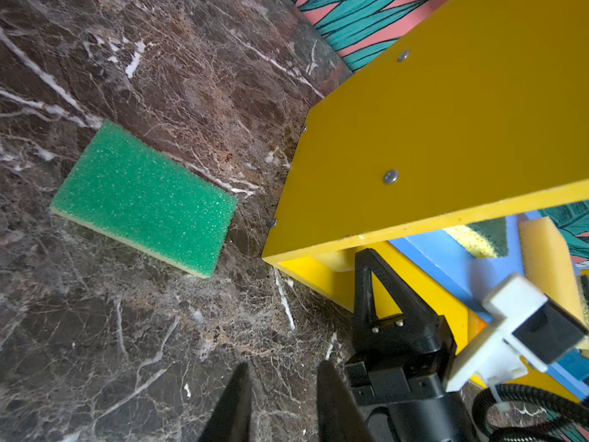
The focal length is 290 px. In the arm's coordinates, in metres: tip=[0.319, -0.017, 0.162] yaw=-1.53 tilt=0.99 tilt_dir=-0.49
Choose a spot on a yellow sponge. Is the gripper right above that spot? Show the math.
Yellow sponge: at (546, 254)
Where the gripper would land: (150, 348)
Error right in the picture ≈ 0.325 m
Error up in the picture ≈ 0.073 m
Picture right, in the arm's axes = (cos(yaw), sin(yaw)) = (cos(-1.53), sin(-1.53)) = (0.041, -0.999)
Picture up, in the arm's axes = (-sin(yaw), cos(yaw)) = (0.999, 0.041)
Move = error right · picture right + error up · picture up = 0.325 · (0.041, -0.999) + 0.073 · (0.999, 0.041) = (0.086, -0.322) m
New position = tip + move = (0.319, -0.017) + (0.086, -0.322) = (0.405, -0.339) m
Length of the move = √(0.086² + (-0.322)²) = 0.333 m
Lined up (within 0.02 m)? 0.333 ≥ 0.02, so no
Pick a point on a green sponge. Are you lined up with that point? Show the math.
Green sponge: at (133, 195)
Where the gripper would land: (150, 348)
Error right in the picture ≈ -0.030 m
Error up in the picture ≈ 0.096 m
Picture right, in the arm's axes = (cos(yaw), sin(yaw)) = (cos(-1.53), sin(-1.53)) = (0.041, -0.999)
Picture up, in the arm's axes = (-sin(yaw), cos(yaw)) = (0.999, 0.041)
Move = error right · picture right + error up · picture up = -0.030 · (0.041, -0.999) + 0.096 · (0.999, 0.041) = (0.095, 0.034) m
New position = tip + move = (0.319, -0.017) + (0.095, 0.034) = (0.414, 0.017) m
Length of the move = √(0.095² + 0.034²) = 0.101 m
Lined up (within 0.02 m)? 0.101 ≥ 0.02, so no
